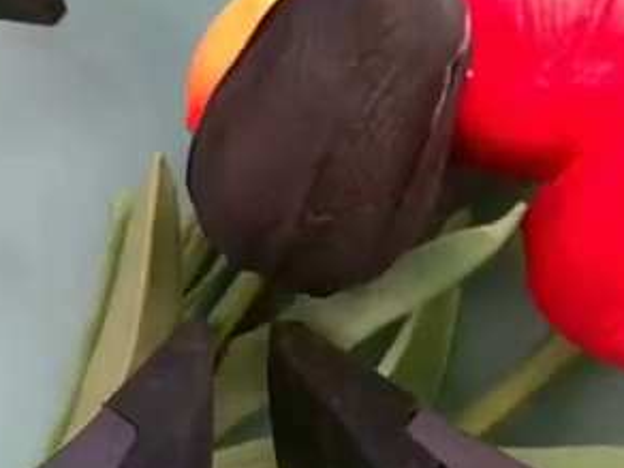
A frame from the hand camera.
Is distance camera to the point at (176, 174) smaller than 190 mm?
yes
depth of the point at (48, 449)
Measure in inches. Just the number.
6.3
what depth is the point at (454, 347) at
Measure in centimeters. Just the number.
11.8
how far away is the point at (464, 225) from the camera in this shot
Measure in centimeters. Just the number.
11.4
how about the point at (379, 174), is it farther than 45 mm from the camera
yes
